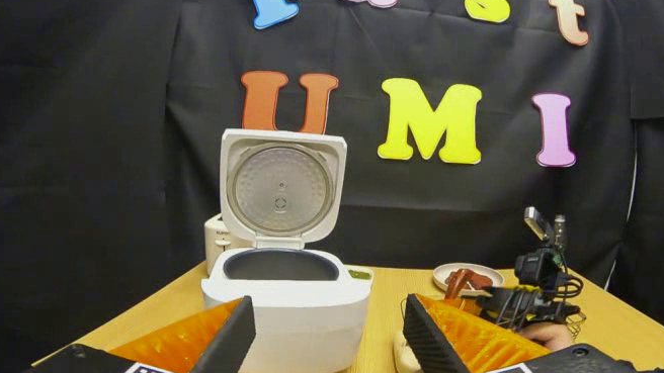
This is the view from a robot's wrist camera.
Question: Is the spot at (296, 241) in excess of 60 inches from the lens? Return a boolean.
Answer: False

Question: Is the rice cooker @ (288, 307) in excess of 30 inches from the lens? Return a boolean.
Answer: False

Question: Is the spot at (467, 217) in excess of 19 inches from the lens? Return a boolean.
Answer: True

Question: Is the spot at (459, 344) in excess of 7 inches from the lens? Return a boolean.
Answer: False

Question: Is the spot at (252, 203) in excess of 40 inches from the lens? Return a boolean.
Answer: False

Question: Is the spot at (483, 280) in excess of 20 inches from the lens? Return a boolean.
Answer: True

